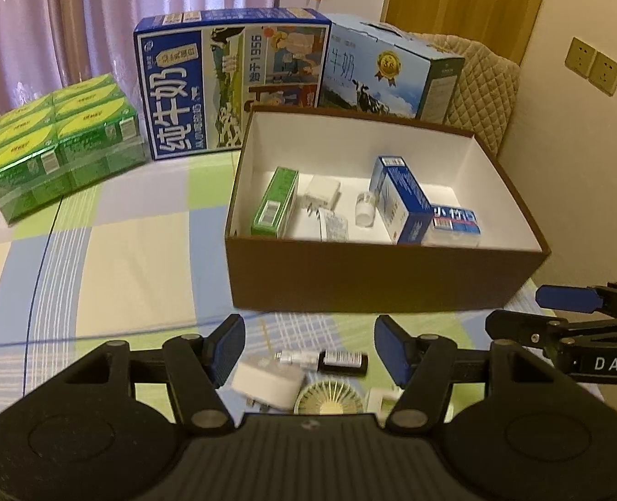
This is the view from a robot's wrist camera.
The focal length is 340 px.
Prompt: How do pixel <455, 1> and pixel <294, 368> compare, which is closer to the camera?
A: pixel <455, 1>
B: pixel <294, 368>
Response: B: pixel <294, 368>

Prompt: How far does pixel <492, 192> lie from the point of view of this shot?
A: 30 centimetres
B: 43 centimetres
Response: B: 43 centimetres

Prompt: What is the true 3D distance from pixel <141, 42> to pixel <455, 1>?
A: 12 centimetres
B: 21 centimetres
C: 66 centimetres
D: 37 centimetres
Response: C: 66 centimetres

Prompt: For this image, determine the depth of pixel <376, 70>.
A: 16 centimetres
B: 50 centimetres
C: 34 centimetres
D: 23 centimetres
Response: B: 50 centimetres

